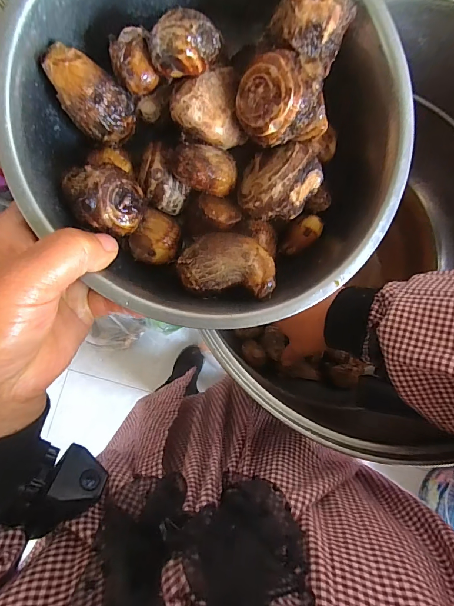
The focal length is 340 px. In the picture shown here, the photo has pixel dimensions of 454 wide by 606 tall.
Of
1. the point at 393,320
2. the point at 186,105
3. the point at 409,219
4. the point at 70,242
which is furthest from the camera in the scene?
the point at 409,219

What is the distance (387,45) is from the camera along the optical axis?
178mm

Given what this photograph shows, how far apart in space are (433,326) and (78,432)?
115.5cm

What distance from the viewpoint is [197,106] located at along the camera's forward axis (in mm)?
171

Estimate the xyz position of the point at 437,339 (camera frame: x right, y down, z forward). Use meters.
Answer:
(0.137, 0.024, 0.222)

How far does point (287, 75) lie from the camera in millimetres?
158

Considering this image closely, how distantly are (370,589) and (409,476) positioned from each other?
123.7cm

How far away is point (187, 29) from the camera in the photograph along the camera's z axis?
0.500ft

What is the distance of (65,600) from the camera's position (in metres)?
0.17

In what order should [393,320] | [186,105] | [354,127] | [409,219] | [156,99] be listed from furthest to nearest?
[409,219] > [393,320] > [354,127] > [156,99] > [186,105]

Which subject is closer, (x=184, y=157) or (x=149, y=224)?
(x=184, y=157)

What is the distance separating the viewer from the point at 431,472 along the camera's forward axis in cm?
113.0

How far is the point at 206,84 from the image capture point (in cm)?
17.3

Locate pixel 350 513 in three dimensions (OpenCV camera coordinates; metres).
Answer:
(0.079, 0.135, 0.219)

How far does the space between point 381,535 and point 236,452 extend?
0.347 ft

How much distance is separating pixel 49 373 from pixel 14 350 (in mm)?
30

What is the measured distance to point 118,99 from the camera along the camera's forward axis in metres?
0.18

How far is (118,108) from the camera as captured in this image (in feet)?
0.59

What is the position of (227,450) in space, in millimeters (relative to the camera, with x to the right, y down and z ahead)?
(0, 113, 260)

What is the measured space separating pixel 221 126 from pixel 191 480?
0.21 metres

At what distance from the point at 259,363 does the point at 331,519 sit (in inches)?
8.50

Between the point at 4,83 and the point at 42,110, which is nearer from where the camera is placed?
the point at 4,83

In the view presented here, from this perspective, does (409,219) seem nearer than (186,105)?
No
